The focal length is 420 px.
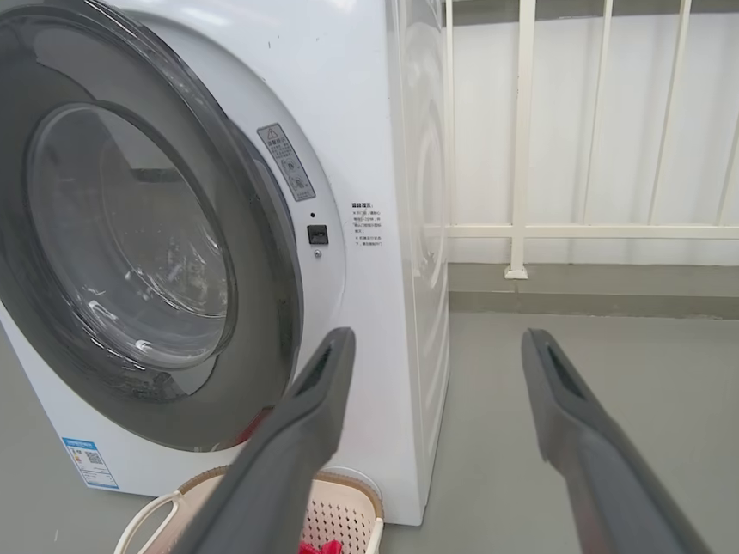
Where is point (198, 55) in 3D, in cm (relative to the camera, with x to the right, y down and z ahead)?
(-16.9, -22.1, 43.3)

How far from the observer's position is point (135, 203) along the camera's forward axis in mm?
569

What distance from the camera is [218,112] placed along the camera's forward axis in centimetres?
38.5

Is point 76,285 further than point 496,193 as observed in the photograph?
No

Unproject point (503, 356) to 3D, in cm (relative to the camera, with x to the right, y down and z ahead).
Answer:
(33.3, 19.7, 101.0)

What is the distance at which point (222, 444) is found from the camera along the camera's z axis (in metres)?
0.535

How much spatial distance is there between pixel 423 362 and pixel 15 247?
21.07 inches

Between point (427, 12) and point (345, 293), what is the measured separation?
39.7cm

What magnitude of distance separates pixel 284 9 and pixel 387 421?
0.463m

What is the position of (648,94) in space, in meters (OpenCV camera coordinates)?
(0.782, -0.517, 1.074)

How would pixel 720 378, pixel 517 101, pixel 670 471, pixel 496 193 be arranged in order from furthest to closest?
1. pixel 496 193
2. pixel 517 101
3. pixel 720 378
4. pixel 670 471

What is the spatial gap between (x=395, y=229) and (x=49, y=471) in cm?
85.8

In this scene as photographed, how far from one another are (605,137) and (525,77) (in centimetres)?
33.3

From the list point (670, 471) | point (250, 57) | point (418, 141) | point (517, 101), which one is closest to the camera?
point (250, 57)

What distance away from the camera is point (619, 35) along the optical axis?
1.044 metres

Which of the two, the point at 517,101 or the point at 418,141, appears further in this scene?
the point at 517,101

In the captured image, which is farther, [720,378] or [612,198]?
[612,198]

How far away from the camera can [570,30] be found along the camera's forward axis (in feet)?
3.515

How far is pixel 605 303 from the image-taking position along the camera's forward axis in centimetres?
117.2

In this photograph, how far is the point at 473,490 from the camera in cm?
67.3

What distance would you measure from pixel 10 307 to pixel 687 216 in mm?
1560

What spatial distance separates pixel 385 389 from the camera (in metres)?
0.517

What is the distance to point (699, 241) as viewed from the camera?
1232 mm
